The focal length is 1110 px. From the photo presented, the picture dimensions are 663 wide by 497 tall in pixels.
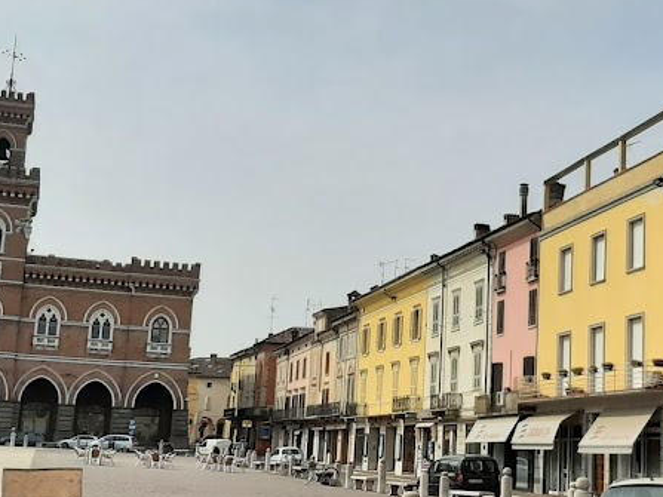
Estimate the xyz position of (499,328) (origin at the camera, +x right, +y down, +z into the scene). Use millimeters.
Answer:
(6578, 3142, 43245)

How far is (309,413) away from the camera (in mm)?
70510

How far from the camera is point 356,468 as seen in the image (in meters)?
61.6

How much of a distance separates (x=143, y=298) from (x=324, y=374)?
16.4 meters

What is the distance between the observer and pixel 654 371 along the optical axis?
30.7 meters

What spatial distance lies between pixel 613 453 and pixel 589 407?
322 centimetres

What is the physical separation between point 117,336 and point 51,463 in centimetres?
3486

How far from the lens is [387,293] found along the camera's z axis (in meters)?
57.6

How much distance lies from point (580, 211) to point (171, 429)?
48628 mm

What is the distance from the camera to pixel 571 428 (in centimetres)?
3613

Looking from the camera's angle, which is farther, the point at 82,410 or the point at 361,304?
the point at 82,410

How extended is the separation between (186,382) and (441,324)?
113ft

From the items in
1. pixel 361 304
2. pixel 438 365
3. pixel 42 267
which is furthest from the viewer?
pixel 42 267

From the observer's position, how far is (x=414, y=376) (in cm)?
5277

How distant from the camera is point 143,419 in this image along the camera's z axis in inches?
3134

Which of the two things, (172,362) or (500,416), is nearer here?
(500,416)

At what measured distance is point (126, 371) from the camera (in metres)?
78.9

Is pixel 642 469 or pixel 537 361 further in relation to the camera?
pixel 537 361

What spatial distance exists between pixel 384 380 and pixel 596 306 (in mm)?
23770

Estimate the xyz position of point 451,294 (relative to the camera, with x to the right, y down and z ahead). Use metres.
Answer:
(5.35, 2.05, 49.19)

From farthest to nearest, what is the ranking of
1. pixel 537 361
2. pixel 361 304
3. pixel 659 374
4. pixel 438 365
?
1. pixel 361 304
2. pixel 438 365
3. pixel 537 361
4. pixel 659 374

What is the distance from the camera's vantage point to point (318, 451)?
2823 inches

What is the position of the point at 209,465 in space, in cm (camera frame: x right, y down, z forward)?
(-569, 1020, 5278)
